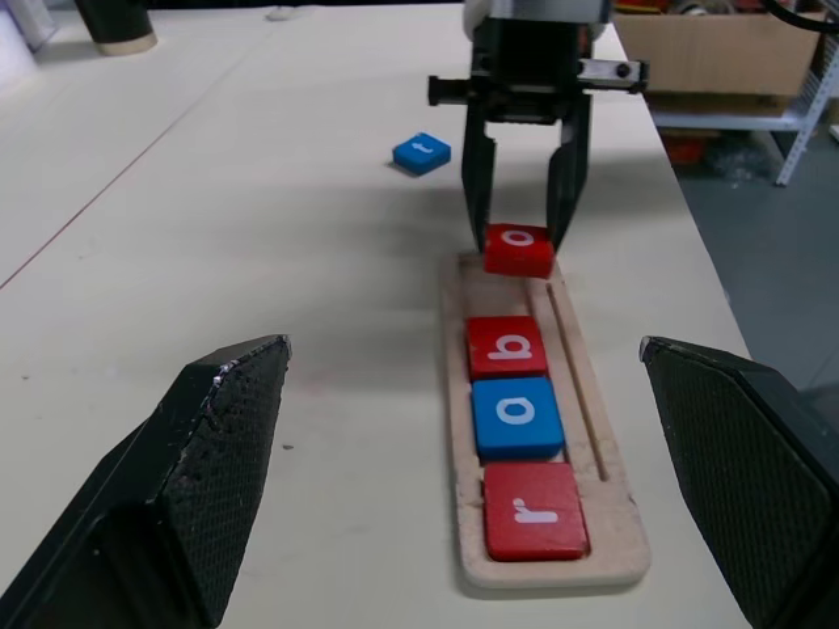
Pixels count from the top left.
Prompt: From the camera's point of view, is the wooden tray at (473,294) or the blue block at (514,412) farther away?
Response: The wooden tray

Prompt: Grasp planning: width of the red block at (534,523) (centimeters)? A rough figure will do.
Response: 3 centimeters

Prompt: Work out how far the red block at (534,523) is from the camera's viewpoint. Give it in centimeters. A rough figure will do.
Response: 17 centimeters

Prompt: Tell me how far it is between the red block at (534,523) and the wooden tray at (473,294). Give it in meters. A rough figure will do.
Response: 0.12 meters

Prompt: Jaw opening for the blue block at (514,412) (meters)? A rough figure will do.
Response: 0.03 meters

